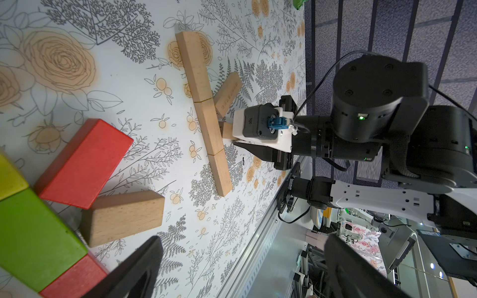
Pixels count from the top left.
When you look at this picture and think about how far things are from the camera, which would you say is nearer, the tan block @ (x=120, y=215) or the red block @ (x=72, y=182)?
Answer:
The red block, I think.
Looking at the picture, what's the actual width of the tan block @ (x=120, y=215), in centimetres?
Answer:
Around 3.7 centimetres, I'd say.
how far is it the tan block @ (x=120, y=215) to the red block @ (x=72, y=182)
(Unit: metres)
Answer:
I'd say 0.044 metres.
